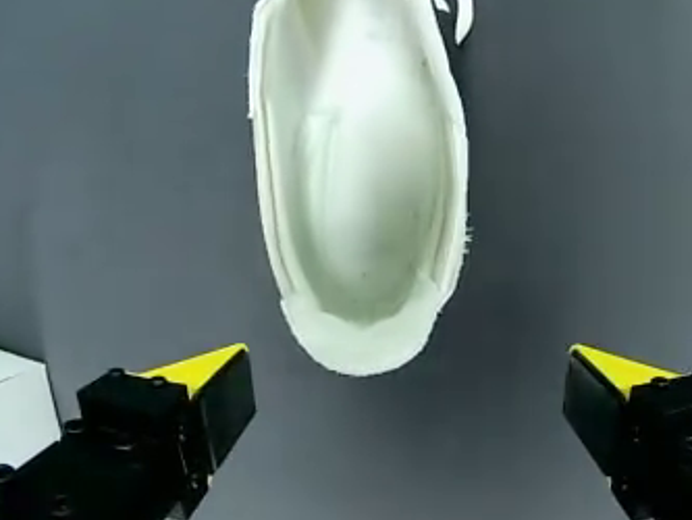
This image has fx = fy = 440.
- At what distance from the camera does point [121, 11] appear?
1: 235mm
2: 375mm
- 1
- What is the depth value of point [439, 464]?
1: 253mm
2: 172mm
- 1
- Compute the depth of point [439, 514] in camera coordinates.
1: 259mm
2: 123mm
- 1
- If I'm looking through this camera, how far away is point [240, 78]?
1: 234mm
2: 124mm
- 1
